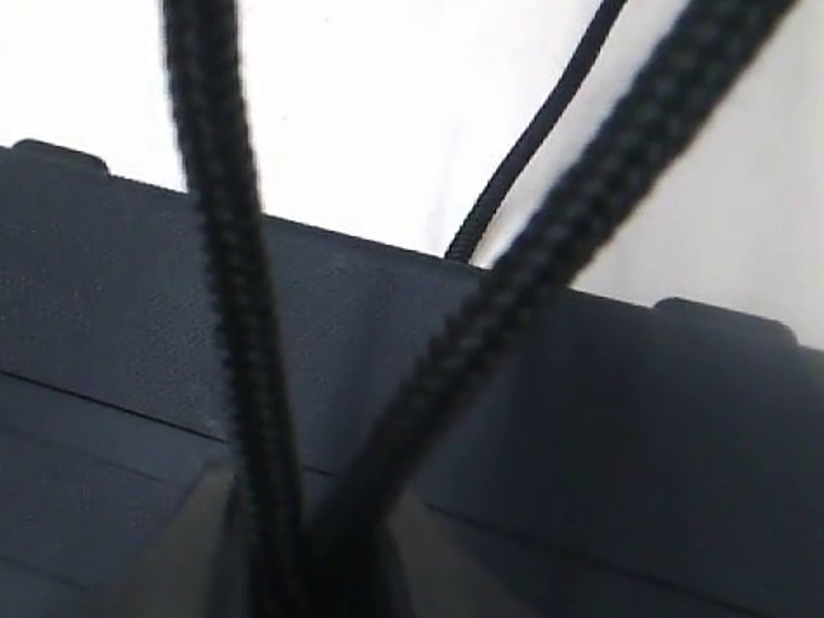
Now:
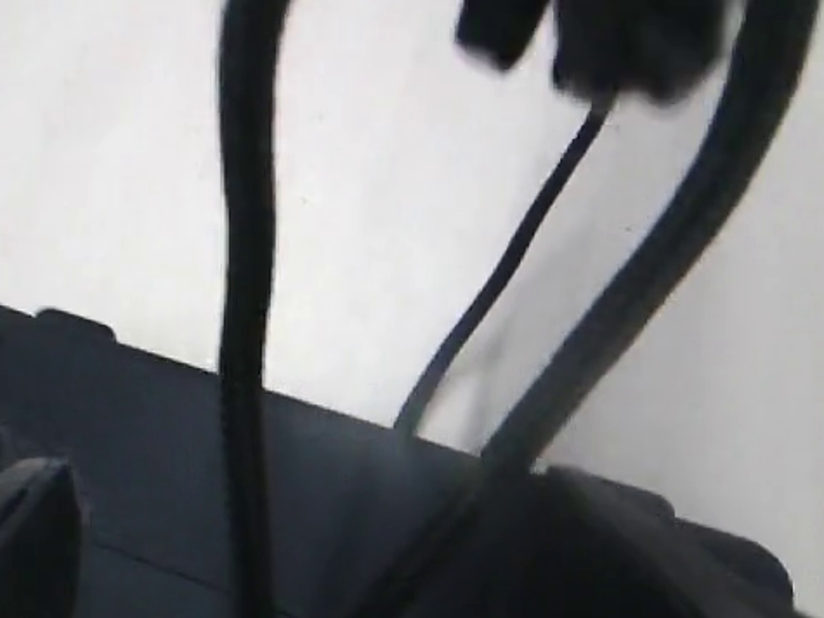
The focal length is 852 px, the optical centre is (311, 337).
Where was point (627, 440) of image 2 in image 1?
[722, 271]
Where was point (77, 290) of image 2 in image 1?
[65, 131]
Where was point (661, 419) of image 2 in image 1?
[763, 245]
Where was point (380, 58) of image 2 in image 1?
out of view
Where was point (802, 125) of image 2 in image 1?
out of view
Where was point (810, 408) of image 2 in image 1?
out of view
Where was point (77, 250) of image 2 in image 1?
[62, 85]
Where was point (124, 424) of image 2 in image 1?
[125, 268]
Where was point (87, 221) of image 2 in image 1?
[72, 50]
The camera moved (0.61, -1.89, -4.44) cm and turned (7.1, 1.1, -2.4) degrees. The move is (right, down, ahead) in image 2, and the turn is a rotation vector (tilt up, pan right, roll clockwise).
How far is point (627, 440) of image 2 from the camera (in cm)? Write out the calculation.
In image 1: (722, 271)
Lens distortion: small
Corrected for the turn = (722, 271) rotated by (-7.1, -1.1, 2.4) degrees = (702, 394)
Parallax in x = 702 − 627 = 75 px
Pixels from centre = 702 − 311 = 391 px
Depth = (focal length × move right − pixels from centre × move ahead) ÷ parallax = (852 × 0.61 − 391 × (-4.44)) ÷ 75 = (519.72 − (-1736.04)) ÷ 75 = 2255.76 ÷ 75 = 30.1 cm
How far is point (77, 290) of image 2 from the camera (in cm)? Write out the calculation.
In image 1: (65, 131)
Lens distortion: small
Corrected for the turn = (65, 131) rotated by (-7.1, -1.1, 2.4) degrees = (59, 229)
Parallax in y = 229 − 290 = -61 px
Pixels from centre = 229 − 337 = -108 px
Depth = (focal length × move down − pixels from centre × move ahead) ÷ parallax = (852 × (-1.89) − (-108) × (-4.44)) ÷ (-61) = (-1610.28 − 479.52) ÷ (-61) = -2089.8 ÷ (-61) = 34.3 cm
